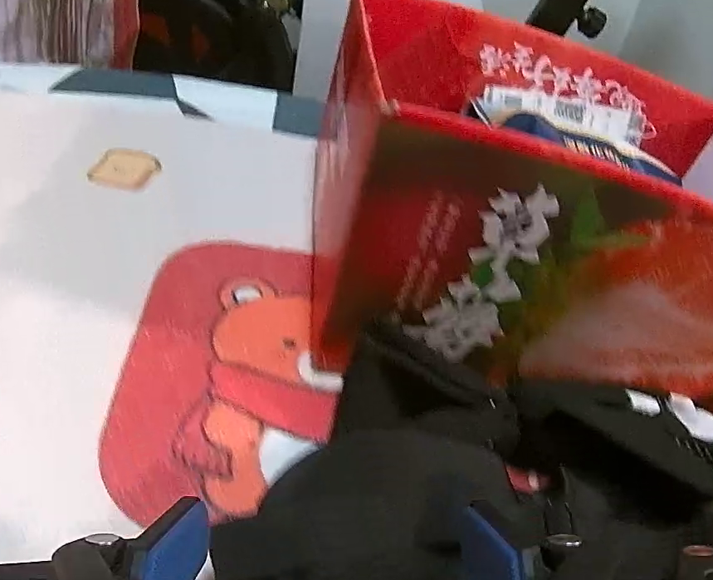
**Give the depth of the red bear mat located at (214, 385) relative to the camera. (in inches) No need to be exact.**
10 in or so.

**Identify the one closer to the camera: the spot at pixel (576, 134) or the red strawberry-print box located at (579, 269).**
The red strawberry-print box located at (579, 269) is the nearer one.

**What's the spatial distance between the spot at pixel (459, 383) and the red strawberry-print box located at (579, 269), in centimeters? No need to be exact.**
Estimated: 7 cm.

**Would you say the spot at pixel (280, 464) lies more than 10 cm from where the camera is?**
yep

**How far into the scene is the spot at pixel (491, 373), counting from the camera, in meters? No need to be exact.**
Looks like 0.28 m.

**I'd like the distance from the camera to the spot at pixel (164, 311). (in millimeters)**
It's about 286 mm away.

